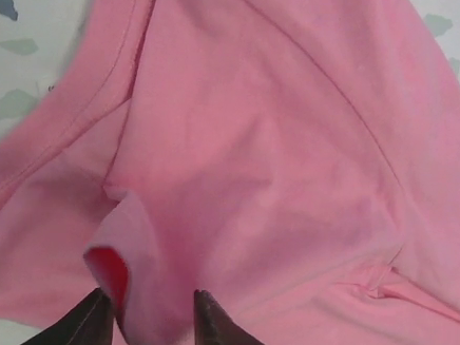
How far am I from the pink cloth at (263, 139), measured at the fingertips? (Unit: centimeters)
About 10.1 cm straight-line.
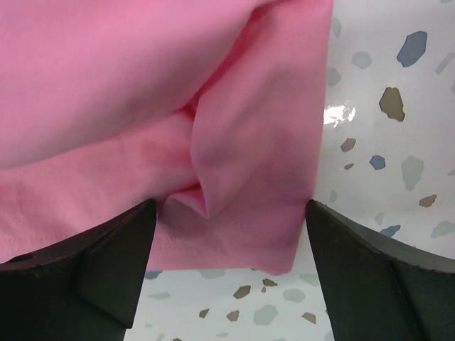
How far am I from the pink cloth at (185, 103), measured at the fingertips? (Unit: centimeters)
About 5.9 cm straight-line.
